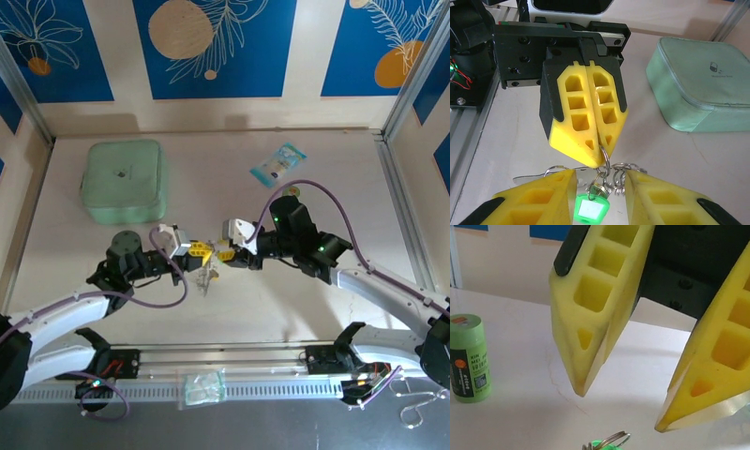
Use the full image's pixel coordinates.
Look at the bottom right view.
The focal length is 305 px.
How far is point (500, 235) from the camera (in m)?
0.738
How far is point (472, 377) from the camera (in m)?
0.382
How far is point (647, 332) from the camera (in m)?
0.618
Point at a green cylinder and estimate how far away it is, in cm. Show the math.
Pixel: (465, 357)
Endpoints: (459, 314), (475, 401)
Apparent size = sqrt((475 - 459)^2 + (401 - 314)^2) = 88 px
True size: about 11.4 cm
Depth = focal length * true size / apparent size = 305 * 11.4 / 88 = 39.5 cm
